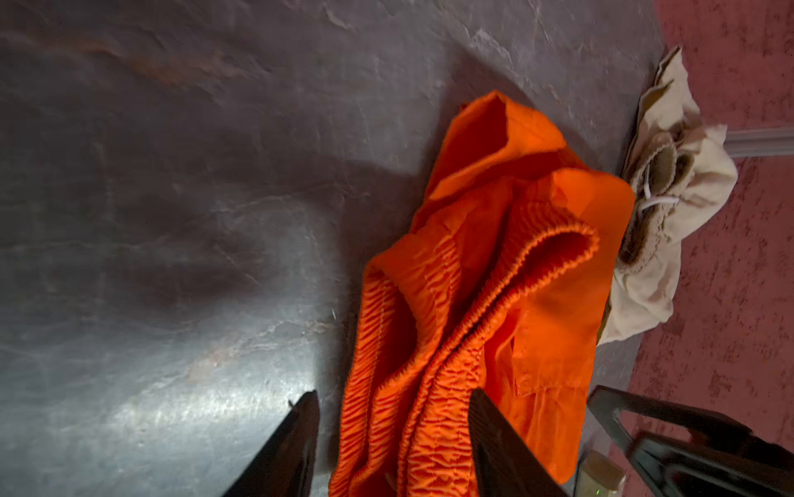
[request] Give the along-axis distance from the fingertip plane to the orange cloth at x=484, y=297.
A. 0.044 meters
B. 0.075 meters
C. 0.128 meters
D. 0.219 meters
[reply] A
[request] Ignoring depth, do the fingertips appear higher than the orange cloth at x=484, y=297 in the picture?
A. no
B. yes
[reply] A
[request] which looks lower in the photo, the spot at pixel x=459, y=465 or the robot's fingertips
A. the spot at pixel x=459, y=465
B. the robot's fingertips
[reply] A
